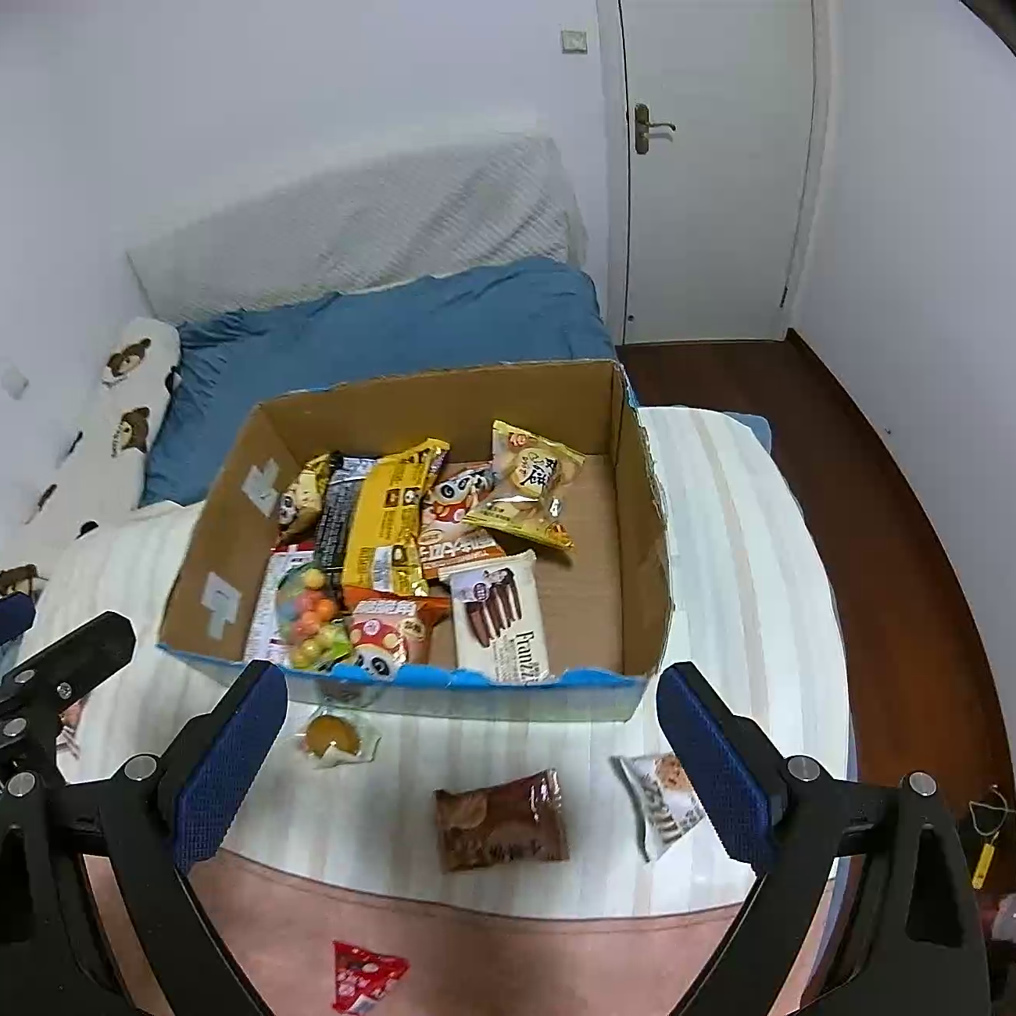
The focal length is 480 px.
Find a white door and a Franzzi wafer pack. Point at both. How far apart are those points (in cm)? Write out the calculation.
White door: pixel (716, 157), depth ≈ 109.4 cm
Franzzi wafer pack: pixel (501, 618), depth ≈ 34.1 cm
Difference across the image ≈ 156.6 cm
Depth difference = 109.4 - 34.1 = 75.3 cm
Total distance = √(difference across the image² + depth difference²) = √(156.6² + 75.3²) = 173.8 cm
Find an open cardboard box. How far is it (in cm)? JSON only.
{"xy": [642, 563], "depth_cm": 31.0}
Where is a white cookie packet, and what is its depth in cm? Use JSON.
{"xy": [661, 802], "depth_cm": 26.2}
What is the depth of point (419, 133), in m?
1.11
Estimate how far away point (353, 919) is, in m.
0.26
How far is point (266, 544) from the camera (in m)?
0.44
